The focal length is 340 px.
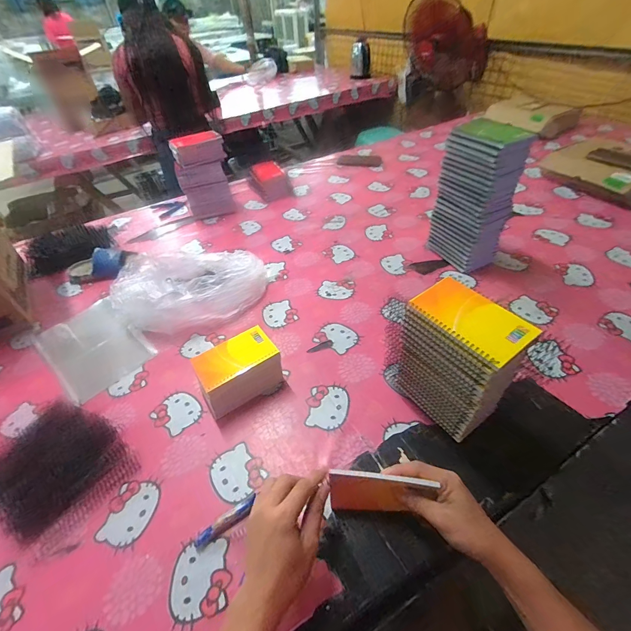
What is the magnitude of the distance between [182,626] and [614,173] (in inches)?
56.85

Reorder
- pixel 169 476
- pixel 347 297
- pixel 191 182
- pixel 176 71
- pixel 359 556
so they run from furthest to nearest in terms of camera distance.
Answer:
1. pixel 176 71
2. pixel 191 182
3. pixel 347 297
4. pixel 169 476
5. pixel 359 556

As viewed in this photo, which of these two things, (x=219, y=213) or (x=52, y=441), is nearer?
(x=52, y=441)

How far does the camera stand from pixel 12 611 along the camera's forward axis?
406 mm

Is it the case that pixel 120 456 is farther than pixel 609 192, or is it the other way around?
pixel 609 192

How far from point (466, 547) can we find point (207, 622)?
0.30m

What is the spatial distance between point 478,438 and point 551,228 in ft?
2.31

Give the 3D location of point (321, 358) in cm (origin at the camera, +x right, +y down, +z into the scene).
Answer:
(0.9, 8.2, 64.3)

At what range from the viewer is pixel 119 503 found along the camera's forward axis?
48.3 centimetres

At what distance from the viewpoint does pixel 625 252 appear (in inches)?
32.52

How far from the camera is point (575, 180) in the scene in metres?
1.04

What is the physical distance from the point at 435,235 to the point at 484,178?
19.0 centimetres

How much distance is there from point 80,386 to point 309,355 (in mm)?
436

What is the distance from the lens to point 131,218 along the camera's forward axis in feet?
3.68

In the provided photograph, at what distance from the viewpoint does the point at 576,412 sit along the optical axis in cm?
54.1

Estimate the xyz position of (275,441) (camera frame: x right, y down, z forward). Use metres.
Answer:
(-0.064, 0.198, 0.532)

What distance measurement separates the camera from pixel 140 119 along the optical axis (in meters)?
1.81

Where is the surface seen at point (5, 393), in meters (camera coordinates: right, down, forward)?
(-0.593, 0.148, 0.635)

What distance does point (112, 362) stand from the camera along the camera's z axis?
67.4cm

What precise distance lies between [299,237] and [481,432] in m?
0.66

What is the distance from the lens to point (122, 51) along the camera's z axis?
1530 millimetres

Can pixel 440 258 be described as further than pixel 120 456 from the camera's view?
Yes

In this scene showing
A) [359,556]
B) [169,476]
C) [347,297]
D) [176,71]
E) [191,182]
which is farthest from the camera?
[176,71]
